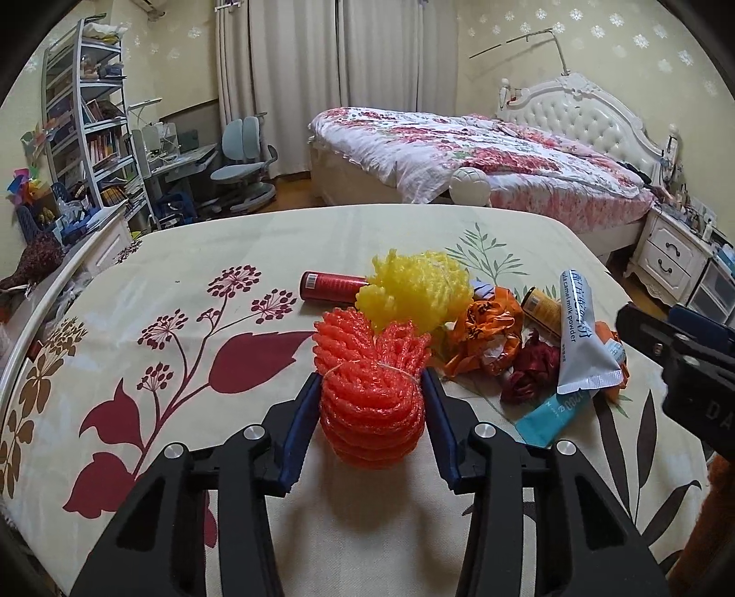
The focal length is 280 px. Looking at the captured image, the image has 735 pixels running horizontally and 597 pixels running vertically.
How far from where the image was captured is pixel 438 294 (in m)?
0.139

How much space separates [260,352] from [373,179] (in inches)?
30.52

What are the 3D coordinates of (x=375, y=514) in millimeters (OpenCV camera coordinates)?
(3, 99, 110)

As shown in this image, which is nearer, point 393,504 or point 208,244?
point 393,504

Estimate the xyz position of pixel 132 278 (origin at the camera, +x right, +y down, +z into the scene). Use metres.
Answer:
(-0.315, -0.041, 0.276)

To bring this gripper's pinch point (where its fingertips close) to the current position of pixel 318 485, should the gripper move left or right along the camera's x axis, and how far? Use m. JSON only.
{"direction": "left", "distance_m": 0.026}

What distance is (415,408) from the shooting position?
0.092 metres

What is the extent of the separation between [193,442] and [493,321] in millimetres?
196

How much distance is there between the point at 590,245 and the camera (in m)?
0.939

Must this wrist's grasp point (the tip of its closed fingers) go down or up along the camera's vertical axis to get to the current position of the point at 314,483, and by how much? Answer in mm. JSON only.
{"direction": "down", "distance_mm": 54}

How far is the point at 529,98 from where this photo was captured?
1781mm

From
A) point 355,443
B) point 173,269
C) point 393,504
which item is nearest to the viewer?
point 355,443

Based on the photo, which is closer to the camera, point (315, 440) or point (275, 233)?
point (315, 440)

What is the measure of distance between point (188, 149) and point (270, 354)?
2.871m

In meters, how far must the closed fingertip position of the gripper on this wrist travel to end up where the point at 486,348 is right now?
0.072

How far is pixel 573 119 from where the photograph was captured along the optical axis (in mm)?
1461

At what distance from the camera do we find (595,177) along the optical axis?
2.625 ft

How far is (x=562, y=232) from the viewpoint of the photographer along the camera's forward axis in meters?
0.338

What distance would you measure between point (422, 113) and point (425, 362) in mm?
2352

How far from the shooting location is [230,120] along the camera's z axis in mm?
1911

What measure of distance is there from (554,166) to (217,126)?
2.706 m

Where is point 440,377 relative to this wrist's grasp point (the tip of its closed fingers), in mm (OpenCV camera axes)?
(45, 8, 38)

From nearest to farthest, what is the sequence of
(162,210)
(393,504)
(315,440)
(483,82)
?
(393,504) → (315,440) → (162,210) → (483,82)

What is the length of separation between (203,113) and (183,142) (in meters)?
0.335

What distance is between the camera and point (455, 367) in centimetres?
16.5

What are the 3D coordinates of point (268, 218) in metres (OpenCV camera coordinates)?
(-0.141, -0.126, 0.365)

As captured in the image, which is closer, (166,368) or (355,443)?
(355,443)
